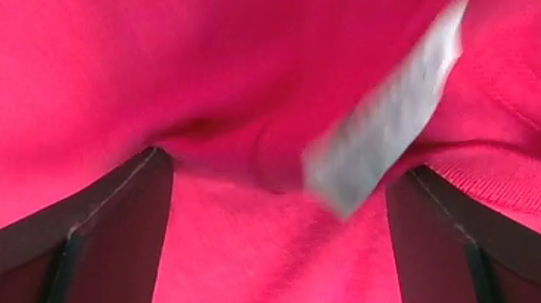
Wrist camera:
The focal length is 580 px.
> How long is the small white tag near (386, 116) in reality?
5.1 cm
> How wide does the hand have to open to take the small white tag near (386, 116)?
1.4 cm
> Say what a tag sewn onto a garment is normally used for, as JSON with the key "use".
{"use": "showing information such as brand, size or care instructions"}
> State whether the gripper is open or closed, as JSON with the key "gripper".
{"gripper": "open"}
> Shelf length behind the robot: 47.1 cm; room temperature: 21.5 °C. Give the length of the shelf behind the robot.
47.1 cm
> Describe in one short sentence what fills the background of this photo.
The background is filled with bright pinkish-red fabric.
